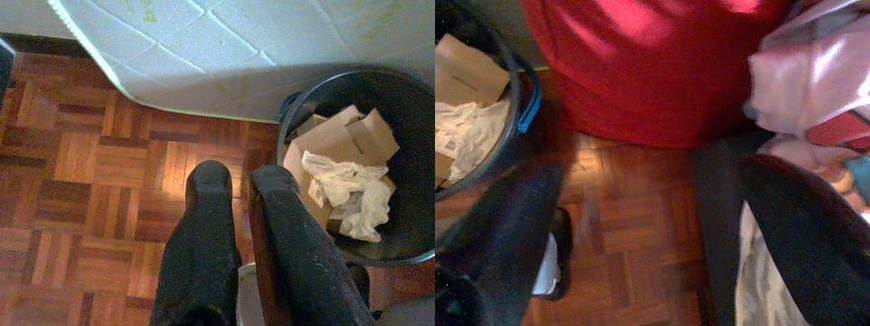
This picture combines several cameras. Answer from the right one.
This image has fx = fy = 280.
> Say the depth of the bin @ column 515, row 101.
approx. 35.0 centimeters
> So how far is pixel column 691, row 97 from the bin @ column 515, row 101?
approx. 24.3 centimeters
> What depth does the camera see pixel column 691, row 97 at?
approx. 41.1 centimeters
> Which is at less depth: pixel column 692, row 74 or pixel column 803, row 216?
pixel column 803, row 216
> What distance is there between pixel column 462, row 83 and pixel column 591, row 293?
approx. 48.8 centimeters
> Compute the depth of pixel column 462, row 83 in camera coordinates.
approx. 44.8 centimeters
